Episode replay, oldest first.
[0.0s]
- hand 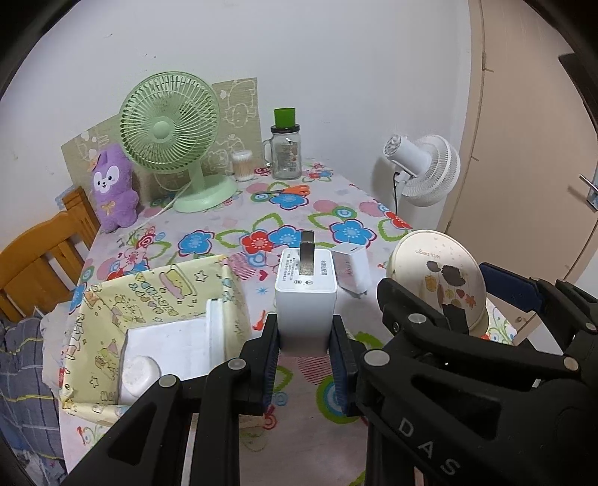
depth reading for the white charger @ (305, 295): 8.8 centimetres.
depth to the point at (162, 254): 37.8 centimetres.
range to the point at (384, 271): 33.2 centimetres.
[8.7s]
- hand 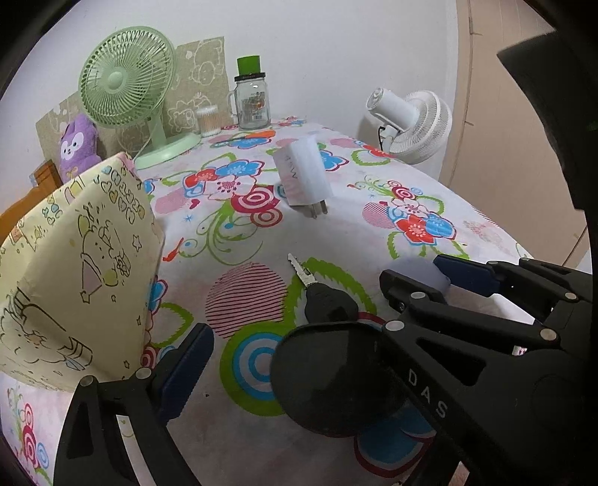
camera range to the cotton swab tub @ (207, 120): 45.2 centimetres.
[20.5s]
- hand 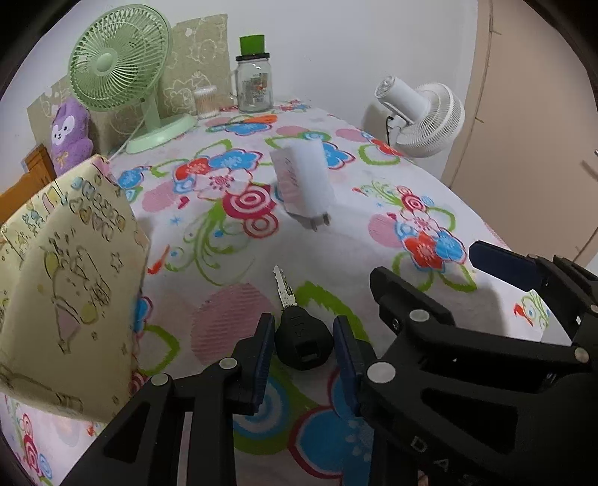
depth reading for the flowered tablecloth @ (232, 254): 16.9 centimetres.
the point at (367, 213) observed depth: 19.9 centimetres.
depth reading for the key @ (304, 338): 11.5 centimetres.
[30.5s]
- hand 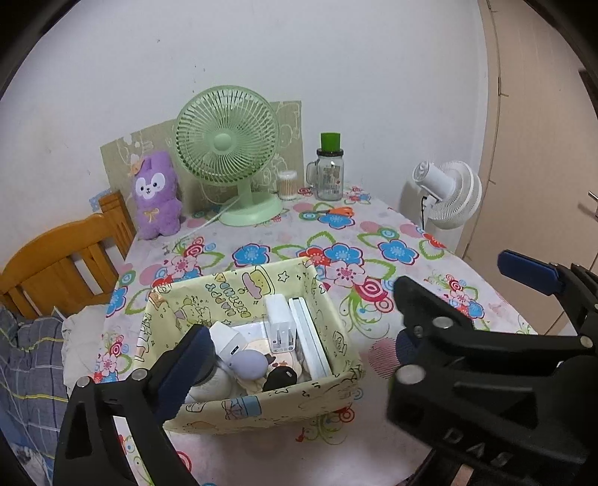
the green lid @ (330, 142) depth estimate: 52.7 centimetres.
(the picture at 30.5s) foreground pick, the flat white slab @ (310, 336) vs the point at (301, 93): The flat white slab @ (310, 336).
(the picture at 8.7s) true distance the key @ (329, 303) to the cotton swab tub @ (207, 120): 54.6 centimetres.
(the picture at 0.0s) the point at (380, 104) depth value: 65.7 centimetres.
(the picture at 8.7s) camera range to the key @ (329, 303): 13.6 centimetres.
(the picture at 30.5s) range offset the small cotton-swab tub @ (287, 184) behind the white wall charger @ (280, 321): 38.2 centimetres.
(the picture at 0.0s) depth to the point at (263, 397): 6.3 centimetres.
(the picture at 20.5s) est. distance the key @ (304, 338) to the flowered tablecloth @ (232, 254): 8.8 centimetres.
